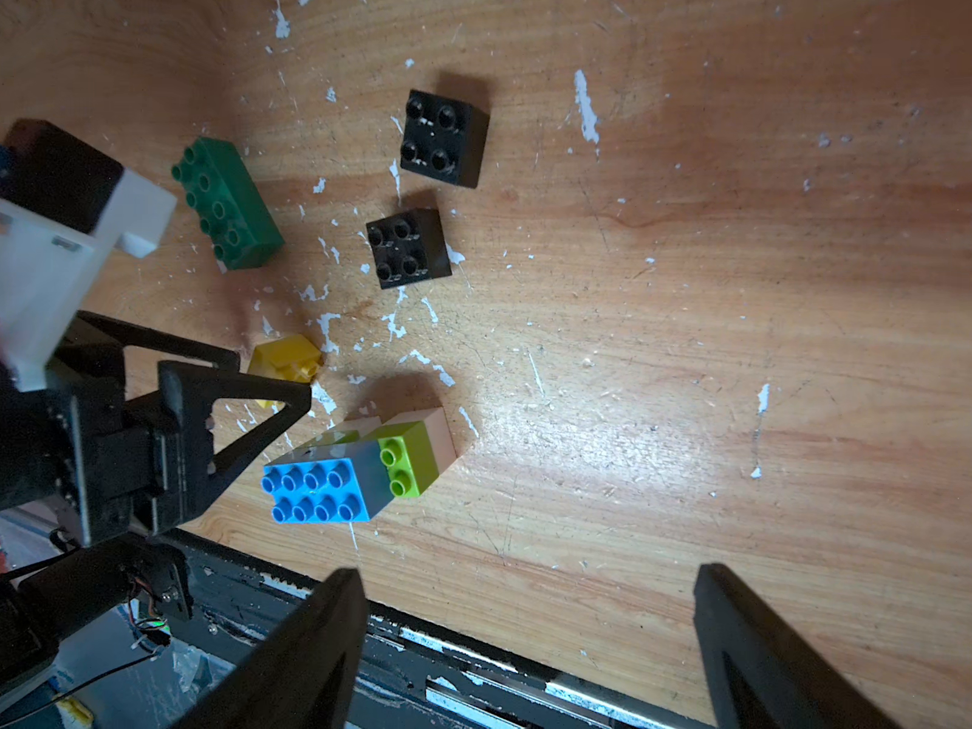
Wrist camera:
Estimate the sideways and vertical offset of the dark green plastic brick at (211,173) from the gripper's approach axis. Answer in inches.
7.2 in to the left and 2.8 in up.
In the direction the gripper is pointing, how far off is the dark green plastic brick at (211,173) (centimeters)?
Around 18.8 cm.
